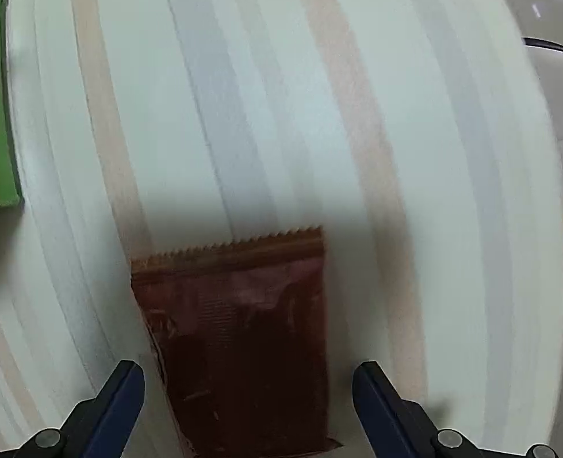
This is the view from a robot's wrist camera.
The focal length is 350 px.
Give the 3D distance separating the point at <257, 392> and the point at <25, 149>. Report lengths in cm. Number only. 13.1
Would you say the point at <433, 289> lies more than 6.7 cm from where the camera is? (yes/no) Yes
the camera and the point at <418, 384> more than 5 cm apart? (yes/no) Yes
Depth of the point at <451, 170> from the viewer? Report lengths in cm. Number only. 10.8
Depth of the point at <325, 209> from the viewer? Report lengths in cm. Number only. 11.1
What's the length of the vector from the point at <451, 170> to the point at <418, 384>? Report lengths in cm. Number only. 7.8
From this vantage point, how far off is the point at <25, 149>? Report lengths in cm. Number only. 11.3
